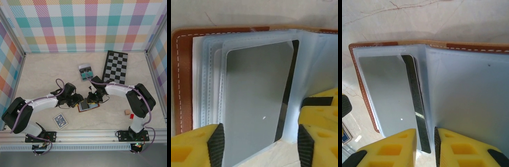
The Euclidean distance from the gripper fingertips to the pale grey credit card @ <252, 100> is 31 mm.
